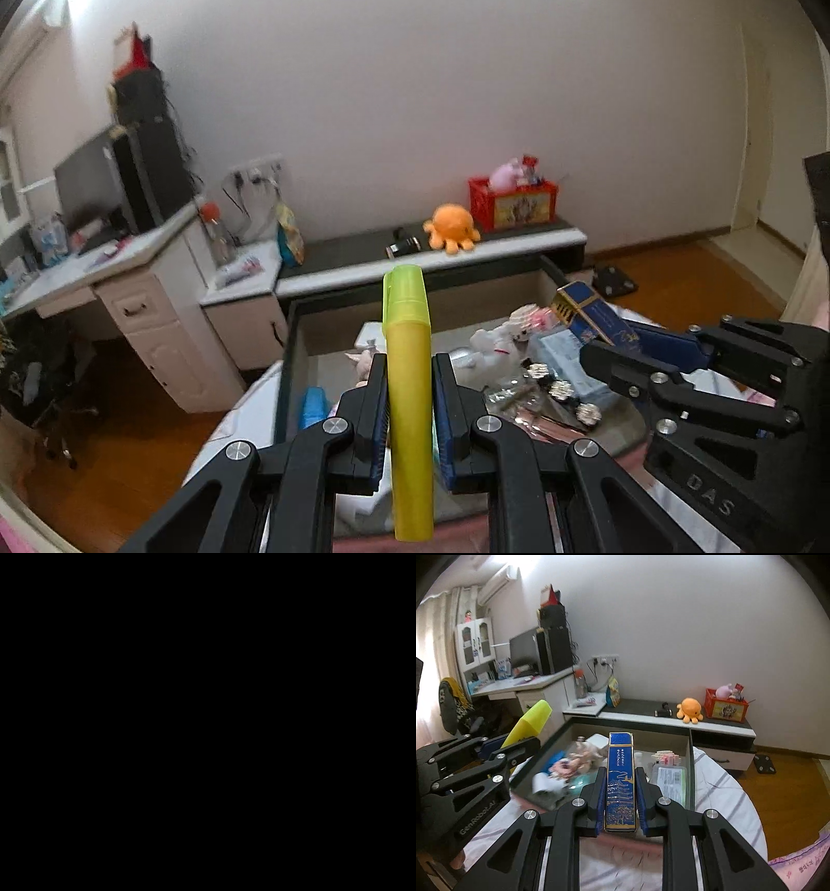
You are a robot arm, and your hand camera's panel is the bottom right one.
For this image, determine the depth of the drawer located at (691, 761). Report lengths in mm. 229
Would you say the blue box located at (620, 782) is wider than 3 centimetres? no
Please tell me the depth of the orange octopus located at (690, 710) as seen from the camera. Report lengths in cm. 96.0
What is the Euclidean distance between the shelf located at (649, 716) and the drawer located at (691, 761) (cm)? 85.4
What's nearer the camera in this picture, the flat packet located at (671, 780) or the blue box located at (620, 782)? blue box
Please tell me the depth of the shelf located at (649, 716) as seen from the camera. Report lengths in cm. 106.5
